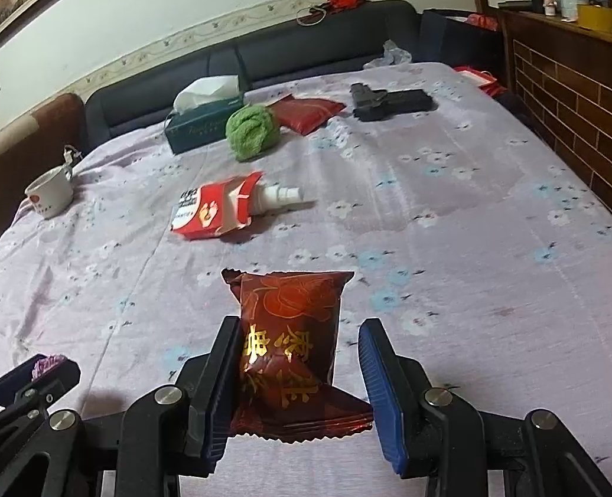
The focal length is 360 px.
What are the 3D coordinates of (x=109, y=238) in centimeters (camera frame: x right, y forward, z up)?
(-23.9, 39.7, 1.1)

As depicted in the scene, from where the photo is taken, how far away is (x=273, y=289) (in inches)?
4.30

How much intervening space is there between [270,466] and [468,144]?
36.2 cm

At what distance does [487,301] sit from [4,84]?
2941mm

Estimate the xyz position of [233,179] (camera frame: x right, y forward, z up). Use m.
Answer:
(-0.071, 0.346, 0.068)

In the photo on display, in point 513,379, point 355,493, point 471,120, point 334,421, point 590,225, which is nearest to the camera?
point 334,421

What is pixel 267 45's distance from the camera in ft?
4.62

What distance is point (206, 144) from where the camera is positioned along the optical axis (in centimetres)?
56.5

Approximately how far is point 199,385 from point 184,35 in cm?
196.7

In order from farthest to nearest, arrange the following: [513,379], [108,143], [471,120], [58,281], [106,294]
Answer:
[108,143], [471,120], [58,281], [106,294], [513,379]

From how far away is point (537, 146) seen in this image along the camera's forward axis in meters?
0.32

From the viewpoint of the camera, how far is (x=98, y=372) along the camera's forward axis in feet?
0.76

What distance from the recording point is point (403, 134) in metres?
0.41

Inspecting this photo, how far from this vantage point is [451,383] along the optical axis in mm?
174

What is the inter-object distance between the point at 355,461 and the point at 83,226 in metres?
0.47

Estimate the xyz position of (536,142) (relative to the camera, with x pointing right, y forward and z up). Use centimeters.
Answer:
(25.6, 33.1, 11.4)

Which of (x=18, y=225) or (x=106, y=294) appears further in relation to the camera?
(x=18, y=225)

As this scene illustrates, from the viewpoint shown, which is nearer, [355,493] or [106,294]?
[355,493]

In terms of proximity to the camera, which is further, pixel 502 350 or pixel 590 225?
pixel 590 225

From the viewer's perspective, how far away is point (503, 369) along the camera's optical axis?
169 mm

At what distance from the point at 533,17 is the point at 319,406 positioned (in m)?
1.08

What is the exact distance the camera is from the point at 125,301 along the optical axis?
11.54 inches

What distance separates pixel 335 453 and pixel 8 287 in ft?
1.54
